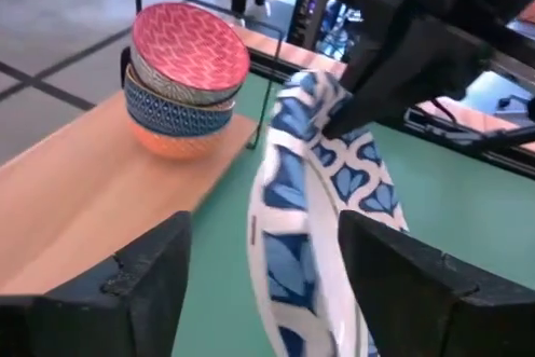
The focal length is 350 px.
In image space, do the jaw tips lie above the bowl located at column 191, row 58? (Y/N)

N

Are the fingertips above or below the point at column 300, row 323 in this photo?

above

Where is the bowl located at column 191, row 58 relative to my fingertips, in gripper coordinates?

left by 56 millimetres, then up by 36 millimetres, then forward by 287 millimetres

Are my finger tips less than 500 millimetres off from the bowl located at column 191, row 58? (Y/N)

Y

